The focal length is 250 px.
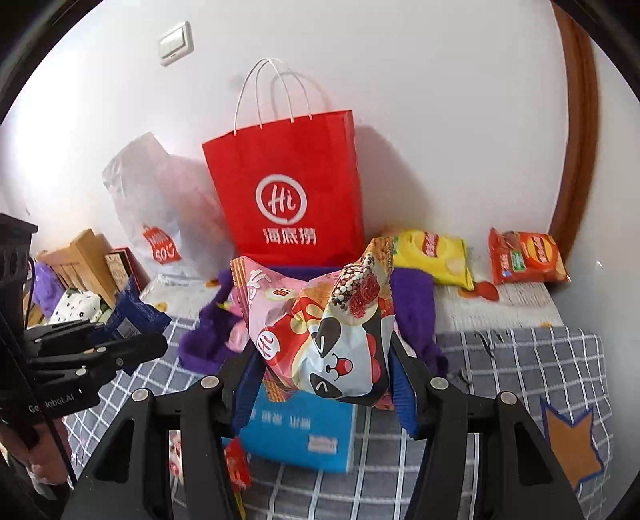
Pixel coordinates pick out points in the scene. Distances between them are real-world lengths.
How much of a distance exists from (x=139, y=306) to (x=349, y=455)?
0.672 feet

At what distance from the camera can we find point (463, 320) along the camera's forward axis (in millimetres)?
325

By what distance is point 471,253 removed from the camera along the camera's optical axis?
0.449 m

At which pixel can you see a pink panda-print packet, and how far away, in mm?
(332, 320), 84 mm

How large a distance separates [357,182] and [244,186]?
0.175 metres

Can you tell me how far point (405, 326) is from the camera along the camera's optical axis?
31.5 centimetres

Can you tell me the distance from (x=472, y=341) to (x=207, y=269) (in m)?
0.478

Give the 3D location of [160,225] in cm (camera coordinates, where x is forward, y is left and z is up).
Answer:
(36.9, 29.8, 8.5)

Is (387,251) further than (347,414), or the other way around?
(347,414)

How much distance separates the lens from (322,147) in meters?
0.292

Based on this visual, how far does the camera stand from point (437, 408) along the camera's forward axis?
6.4 centimetres

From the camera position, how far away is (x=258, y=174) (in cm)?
33.7

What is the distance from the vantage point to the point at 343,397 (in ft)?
0.277

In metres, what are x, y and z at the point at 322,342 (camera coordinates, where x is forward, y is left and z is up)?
(0.082, 0.001, -0.024)

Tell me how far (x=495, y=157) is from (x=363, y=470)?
1.718 feet

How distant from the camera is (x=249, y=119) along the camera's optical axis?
375mm

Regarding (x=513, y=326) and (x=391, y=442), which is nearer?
(x=391, y=442)

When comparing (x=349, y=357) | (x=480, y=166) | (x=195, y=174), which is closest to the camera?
(x=349, y=357)
